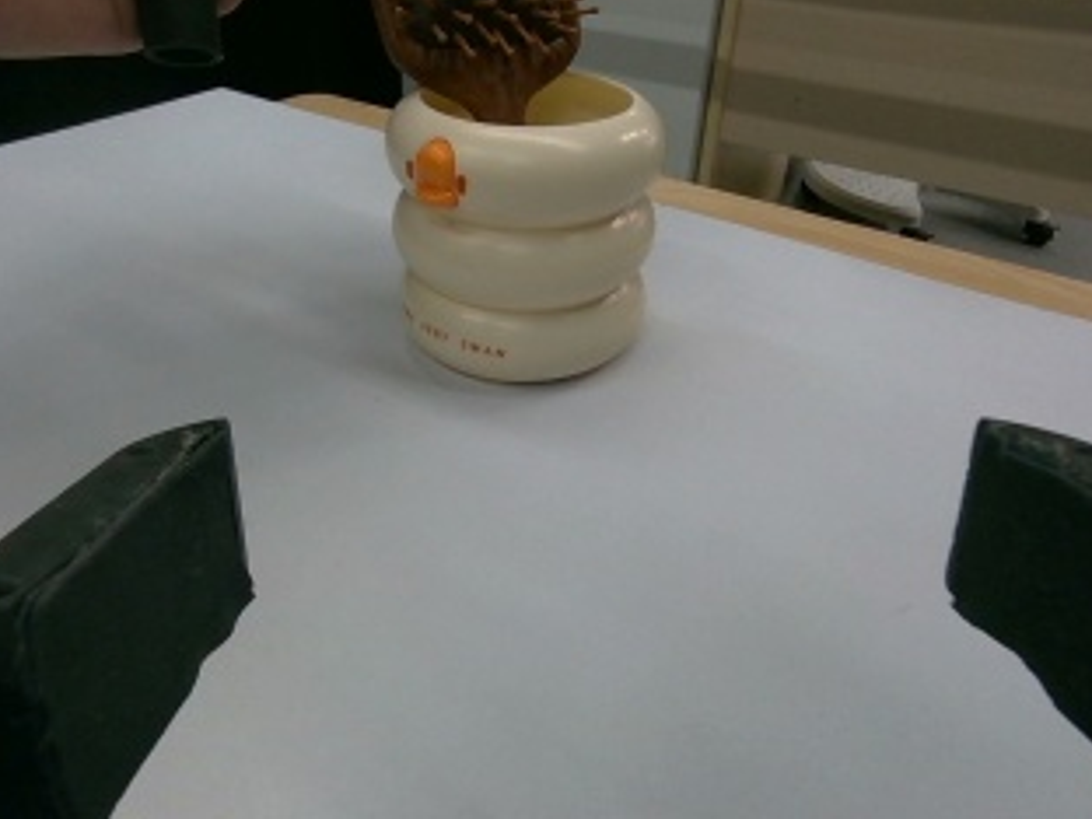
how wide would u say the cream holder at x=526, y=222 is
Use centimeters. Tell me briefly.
Somewhere near 9.5 cm.

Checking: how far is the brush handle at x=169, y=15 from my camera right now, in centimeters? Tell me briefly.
24.4 cm, roughly.

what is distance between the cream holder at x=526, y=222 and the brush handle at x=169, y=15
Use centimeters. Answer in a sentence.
I get 13.3 cm.

